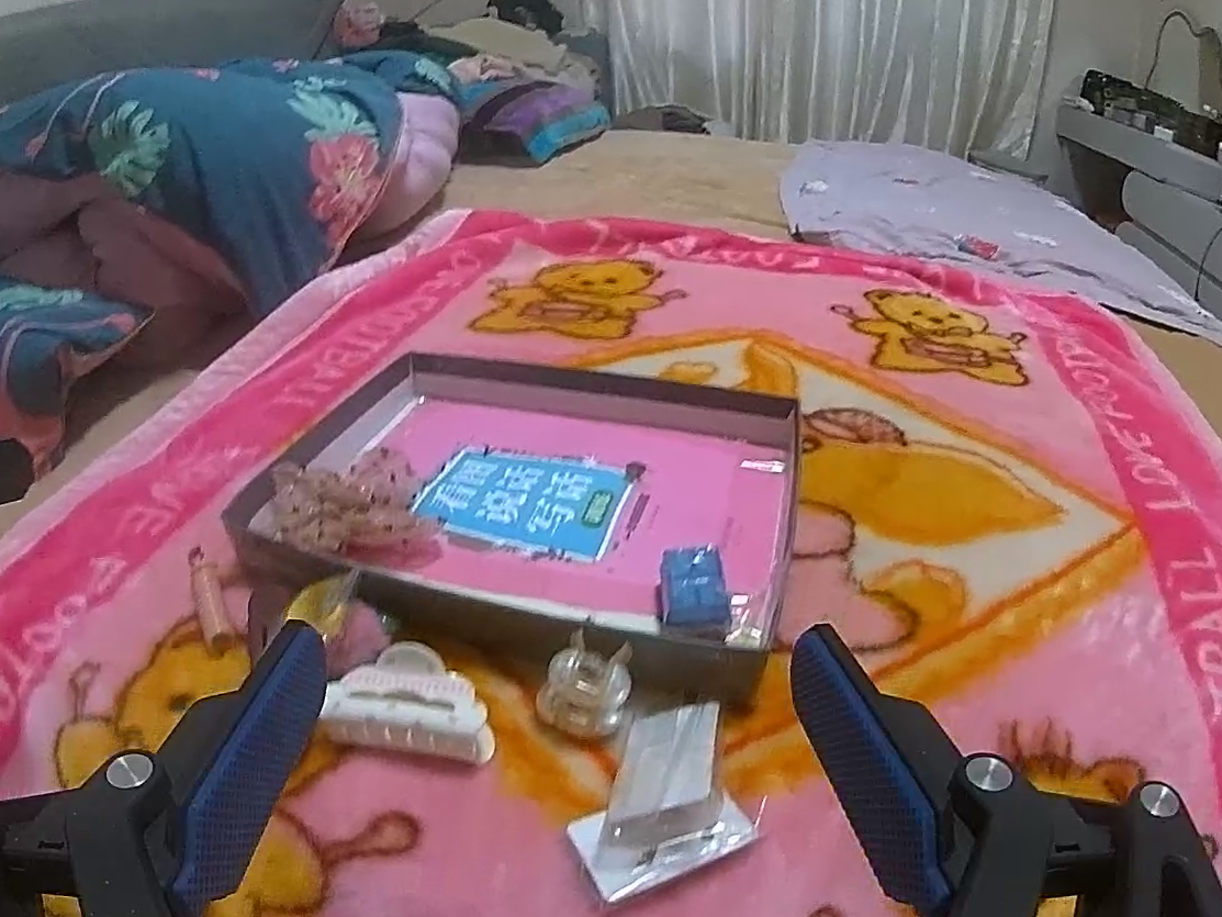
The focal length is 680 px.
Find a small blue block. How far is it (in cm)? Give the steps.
Location: (695, 599)
Edges: (659, 588), (726, 588)
Size in the image = 726 − 659 = 67 px
Real size ≈ 3.2 cm
Distance from the camera = focal length × real size / size in the image = 680 × 3.2 / 67 = 32.5 cm
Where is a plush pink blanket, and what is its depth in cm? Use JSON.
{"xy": [1036, 545], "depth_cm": 34.4}
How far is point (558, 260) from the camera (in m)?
0.774
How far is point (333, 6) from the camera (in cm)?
174.9
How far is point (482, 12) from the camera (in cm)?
235.6
